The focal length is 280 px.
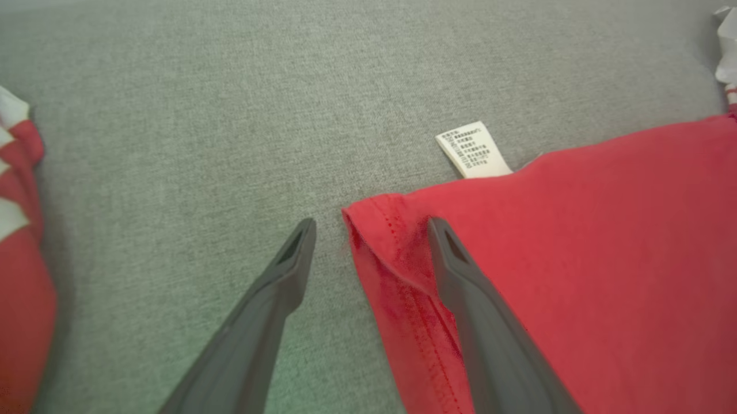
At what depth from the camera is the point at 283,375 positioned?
0.095m

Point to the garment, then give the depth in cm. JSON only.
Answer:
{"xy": [604, 259], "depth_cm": 11.9}

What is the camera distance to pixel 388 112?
138mm

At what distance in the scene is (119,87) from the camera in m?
0.124

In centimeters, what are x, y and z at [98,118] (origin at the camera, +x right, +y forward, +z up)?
(-12.0, 11.7, 4.4)

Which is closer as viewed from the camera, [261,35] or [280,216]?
[280,216]

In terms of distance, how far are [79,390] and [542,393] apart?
13.4cm

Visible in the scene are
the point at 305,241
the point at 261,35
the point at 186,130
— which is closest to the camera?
the point at 305,241

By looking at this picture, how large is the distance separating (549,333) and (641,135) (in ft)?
0.400

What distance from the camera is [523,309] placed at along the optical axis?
0.108 meters

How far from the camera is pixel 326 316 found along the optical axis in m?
0.103

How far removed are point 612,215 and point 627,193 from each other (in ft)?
0.052

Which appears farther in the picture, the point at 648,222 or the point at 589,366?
the point at 648,222

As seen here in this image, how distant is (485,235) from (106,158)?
0.160 m

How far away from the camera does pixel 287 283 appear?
0.265 feet

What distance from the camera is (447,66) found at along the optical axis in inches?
6.19

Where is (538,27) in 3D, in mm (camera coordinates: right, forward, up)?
(115, 186, 132)

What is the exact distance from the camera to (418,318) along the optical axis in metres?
0.104
